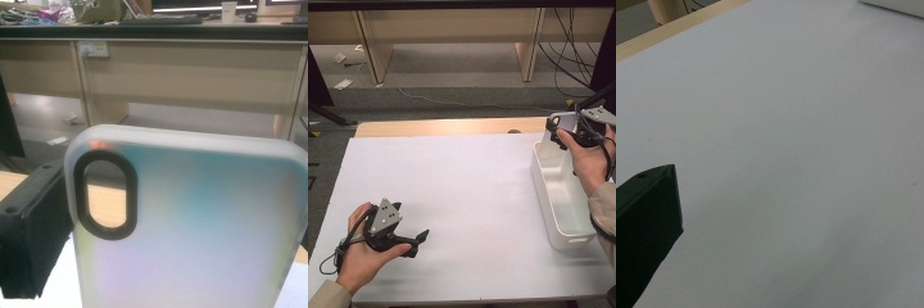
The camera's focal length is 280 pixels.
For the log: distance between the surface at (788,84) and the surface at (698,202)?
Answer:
About 15.2 cm.
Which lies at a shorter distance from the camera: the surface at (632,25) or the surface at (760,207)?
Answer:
The surface at (760,207).
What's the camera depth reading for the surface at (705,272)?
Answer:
About 17.4 cm.
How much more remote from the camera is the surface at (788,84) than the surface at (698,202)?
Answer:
About 8.0 cm.
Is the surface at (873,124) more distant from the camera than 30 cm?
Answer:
No.
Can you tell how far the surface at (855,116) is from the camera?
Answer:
About 24.7 cm.
